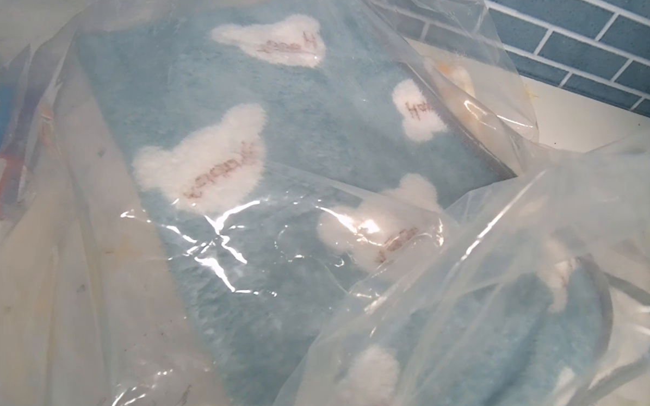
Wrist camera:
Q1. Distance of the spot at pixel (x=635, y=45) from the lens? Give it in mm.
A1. 410 millimetres

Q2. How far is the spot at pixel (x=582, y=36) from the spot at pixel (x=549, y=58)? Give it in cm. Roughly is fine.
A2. 4 centimetres

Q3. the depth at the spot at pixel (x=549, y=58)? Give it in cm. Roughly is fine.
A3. 45 centimetres

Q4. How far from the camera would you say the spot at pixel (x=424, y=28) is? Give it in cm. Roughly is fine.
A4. 42 centimetres

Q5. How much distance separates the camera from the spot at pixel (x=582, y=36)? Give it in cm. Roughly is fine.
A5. 42 centimetres

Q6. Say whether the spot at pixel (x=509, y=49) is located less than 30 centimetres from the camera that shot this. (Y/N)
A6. N

